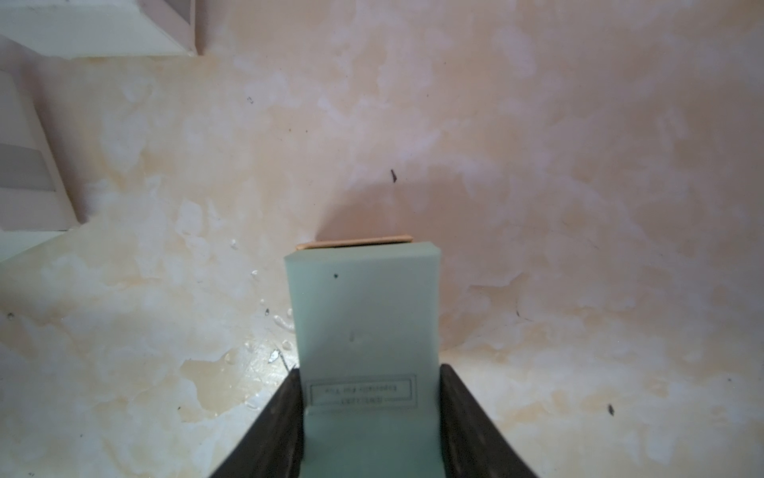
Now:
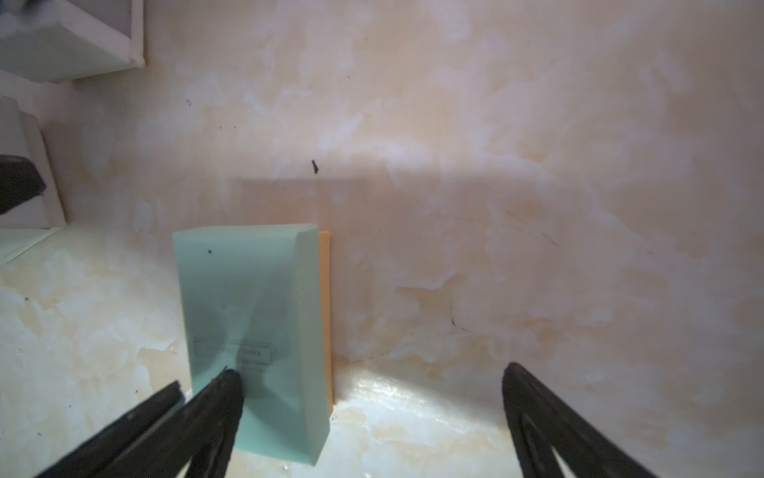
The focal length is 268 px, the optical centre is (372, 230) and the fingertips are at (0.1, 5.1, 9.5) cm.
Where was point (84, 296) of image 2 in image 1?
[103, 308]
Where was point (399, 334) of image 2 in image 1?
[472, 326]
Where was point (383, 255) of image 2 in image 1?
[458, 257]
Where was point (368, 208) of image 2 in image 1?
[445, 216]
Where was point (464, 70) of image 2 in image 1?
[530, 102]
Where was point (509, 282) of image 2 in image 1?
[563, 278]
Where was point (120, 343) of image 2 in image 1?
[156, 357]
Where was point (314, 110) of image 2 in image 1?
[393, 123]
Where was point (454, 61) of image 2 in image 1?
[522, 93]
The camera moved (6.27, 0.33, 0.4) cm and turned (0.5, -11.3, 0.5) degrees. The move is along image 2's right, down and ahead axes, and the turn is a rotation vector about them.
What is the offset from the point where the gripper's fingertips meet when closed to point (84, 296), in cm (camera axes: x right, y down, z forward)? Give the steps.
Match in image 1: (103, 308)
Lens distortion: small
Corrected for the turn = (103, 308) rotated by (-0.5, 11.3, -0.5) degrees = (193, 300)
Shift in x = 193 - 84 = 109 px
Pixels from centre = 193 - 372 = -179 px
Depth = (focal length * move right - pixels from centre * move ahead) / shift = (268 * 6.27 - (-179) * 0.4) / 109 = (1680.36 - (-71.6)) / 109 = 1751.96 / 109 = 16.1 cm
Right of the camera: about -17.4 cm
Down from the camera: about 3.8 cm
From the fingertips = (right, down, depth) - fingertips = (-17.4, 3.8, 16.1) - (0.1, 5.1, 9.5) = (-17.5, -1.3, 6.6) cm
Between the fingers? no
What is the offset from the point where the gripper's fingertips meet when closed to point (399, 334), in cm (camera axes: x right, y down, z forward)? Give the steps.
Match in image 1: (472, 326)
Lens distortion: small
Corrected for the turn = (472, 326) rotated by (-0.5, 11.3, -0.5) degrees = (539, 337)
Shift in x = 539 - 399 = 140 px
Pixels from centre = 539 - 372 = 167 px
Depth = (focal length * move right - pixels from centre * move ahead) / shift = (268 * 6.27 - 167 * 0.4) / 140 = (1680.36 - 66.8) / 140 = 1613.56 / 140 = 11.5 cm
Right of the camera: about 1.2 cm
Down from the camera: about 4.2 cm
From the fingertips = (right, down, depth) - fingertips = (1.2, 4.2, 11.5) - (0.1, 5.1, 9.5) = (1.1, -0.9, 2.0) cm
Between the fingers? no
